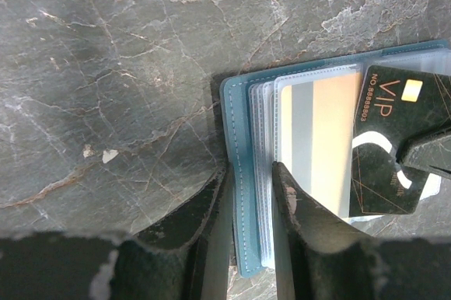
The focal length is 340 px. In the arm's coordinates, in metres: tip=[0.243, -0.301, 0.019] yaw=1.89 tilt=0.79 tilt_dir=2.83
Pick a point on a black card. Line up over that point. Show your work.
Black card: at (409, 99)
Spot straight below the gripper: (246, 167)
Error right in the image ~ 0.087 m
Error up in the image ~ 0.025 m
Image right, in the arm's axes = (cos(yaw), sin(yaw)) = (cos(1.89), sin(1.89)) = (-0.314, 0.949)
Image up, in the arm's axes = (-sin(yaw), cos(yaw)) = (-0.949, -0.314)
Move = error right * image right + error up * image up = 0.087 * (-0.314, 0.949) + 0.025 * (-0.949, -0.314) = (-0.051, 0.075) m
Goal = tip + move = (0.243, -0.301) + (-0.051, 0.075) = (0.192, -0.226) m
Distance to move = sqrt((-0.051)**2 + 0.075**2) = 0.091 m
Lined up to begin with (within 0.02 m)? 0.091 >= 0.02, so no
